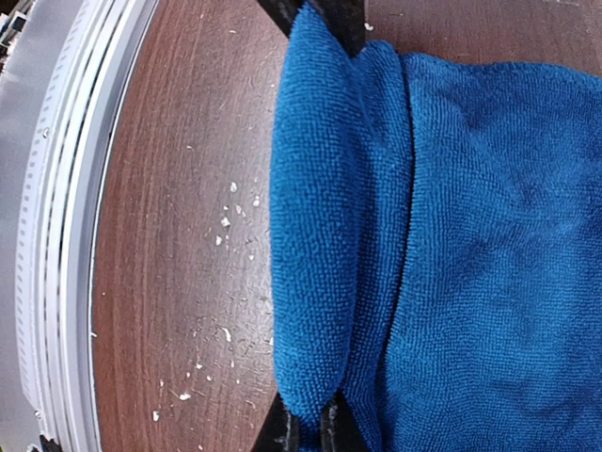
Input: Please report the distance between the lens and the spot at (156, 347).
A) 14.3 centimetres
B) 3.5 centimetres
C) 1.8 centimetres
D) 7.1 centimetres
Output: A
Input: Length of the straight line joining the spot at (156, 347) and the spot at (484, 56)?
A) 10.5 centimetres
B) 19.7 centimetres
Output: B
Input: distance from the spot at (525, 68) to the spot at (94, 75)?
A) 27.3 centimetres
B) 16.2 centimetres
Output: A
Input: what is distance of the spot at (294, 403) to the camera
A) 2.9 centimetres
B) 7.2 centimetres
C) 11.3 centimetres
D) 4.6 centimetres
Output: B
